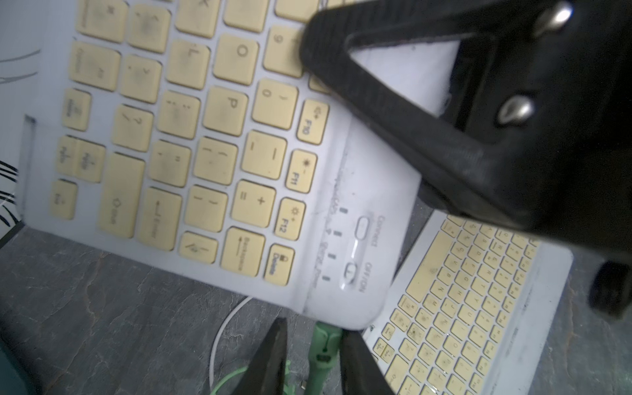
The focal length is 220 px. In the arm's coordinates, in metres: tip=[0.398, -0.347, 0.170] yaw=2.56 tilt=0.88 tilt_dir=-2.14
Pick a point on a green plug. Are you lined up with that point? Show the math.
Green plug: pixel (323, 356)
Going straight down, the gripper lands at: (314, 324)
Offset right in the image ≈ 0.002 m
Offset up in the image ≈ -0.009 m
Image right, in the arm's axes = (cos(yaw), sin(yaw)) = (cos(2.56), sin(2.56)) = (-0.836, 0.549)
Image up, in the arm's axes = (-sin(yaw), cos(yaw)) = (-0.549, -0.836)
Move = offset right * image right + offset up * image up = 0.002 * (-0.836, 0.549) + (-0.009) * (-0.549, -0.836) = (0.003, 0.009) m
New position = tip + move = (0.398, -0.347) + (0.003, 0.009) = (0.401, -0.338) m
Length of the move = sqrt(0.003^2 + 0.009^2) = 0.009 m
Lined up (within 0.02 m)? 0.009 < 0.02, so yes
